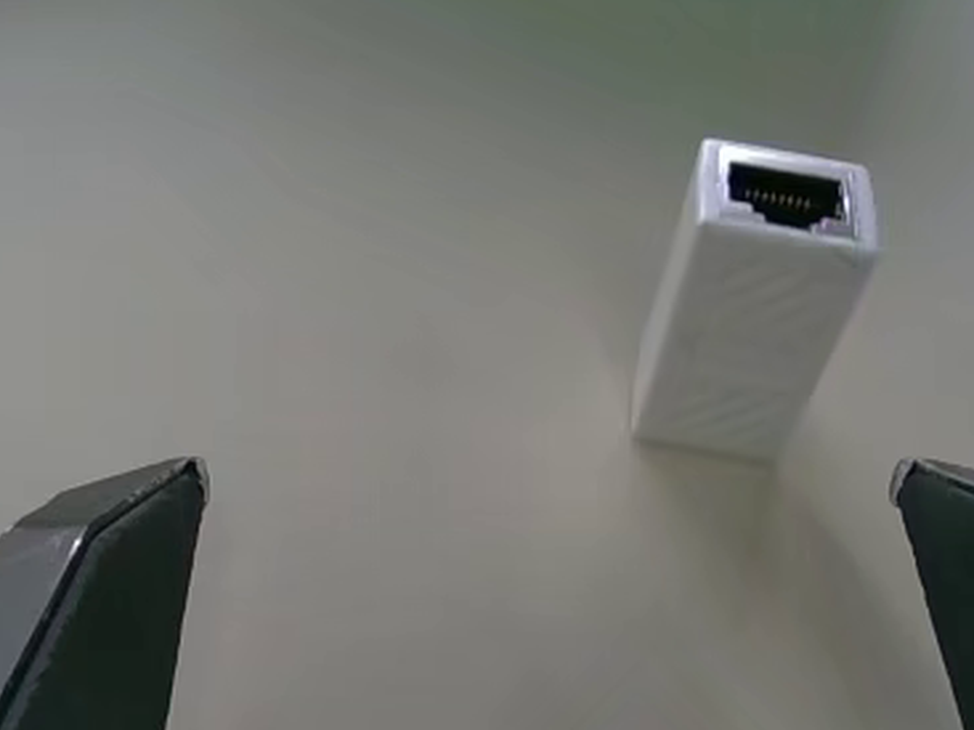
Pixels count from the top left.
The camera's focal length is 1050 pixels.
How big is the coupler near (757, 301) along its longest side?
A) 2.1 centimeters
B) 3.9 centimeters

B) 3.9 centimeters

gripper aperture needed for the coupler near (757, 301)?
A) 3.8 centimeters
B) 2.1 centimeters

B) 2.1 centimeters

